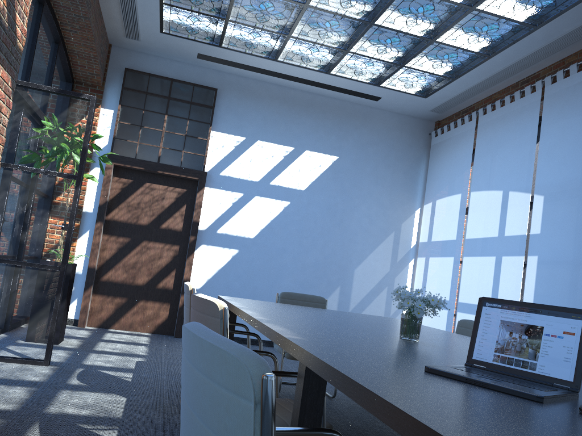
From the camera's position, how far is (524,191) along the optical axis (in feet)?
19.4

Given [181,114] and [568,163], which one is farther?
[181,114]

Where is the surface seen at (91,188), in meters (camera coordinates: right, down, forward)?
(-2.80, -0.69, 7.07)

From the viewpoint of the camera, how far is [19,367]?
167 inches

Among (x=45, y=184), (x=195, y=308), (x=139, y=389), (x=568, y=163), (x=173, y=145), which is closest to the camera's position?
(x=195, y=308)

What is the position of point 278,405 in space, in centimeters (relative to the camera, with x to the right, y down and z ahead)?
(-7, 86, 259)

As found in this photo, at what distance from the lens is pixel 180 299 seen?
7.21 metres

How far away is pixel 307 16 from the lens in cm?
570

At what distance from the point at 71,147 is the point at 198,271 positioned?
316 cm

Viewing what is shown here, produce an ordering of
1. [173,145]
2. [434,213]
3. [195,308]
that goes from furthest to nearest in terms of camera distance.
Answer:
[434,213] → [173,145] → [195,308]

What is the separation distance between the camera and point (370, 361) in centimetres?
174

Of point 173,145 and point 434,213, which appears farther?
point 434,213

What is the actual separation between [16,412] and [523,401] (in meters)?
2.98

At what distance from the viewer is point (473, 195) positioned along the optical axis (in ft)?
22.6

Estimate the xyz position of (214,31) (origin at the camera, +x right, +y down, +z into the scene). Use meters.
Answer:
(-0.97, -2.62, 6.37)

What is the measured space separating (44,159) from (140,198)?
9.07ft

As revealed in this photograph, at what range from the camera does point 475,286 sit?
21.5 feet

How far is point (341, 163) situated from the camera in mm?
8007

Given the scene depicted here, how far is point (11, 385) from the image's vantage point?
3.69 m

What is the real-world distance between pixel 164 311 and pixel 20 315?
2.95 metres

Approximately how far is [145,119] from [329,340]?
19.4 feet

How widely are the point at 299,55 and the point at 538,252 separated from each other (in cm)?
387
